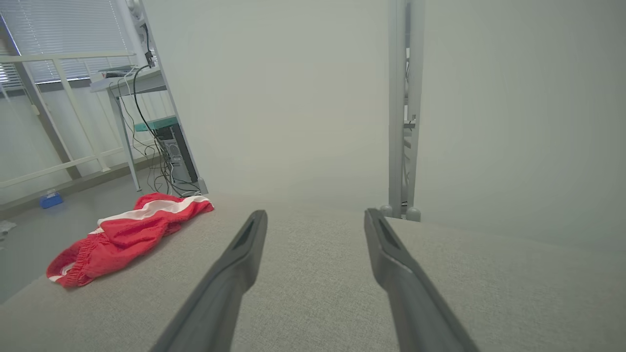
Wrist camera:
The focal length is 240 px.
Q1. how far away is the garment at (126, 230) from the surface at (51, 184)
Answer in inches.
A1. 106.9

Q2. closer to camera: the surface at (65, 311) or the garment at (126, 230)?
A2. surface at (65, 311)

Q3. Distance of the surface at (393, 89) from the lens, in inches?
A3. 23.1

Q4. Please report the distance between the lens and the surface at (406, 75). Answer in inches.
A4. 22.4

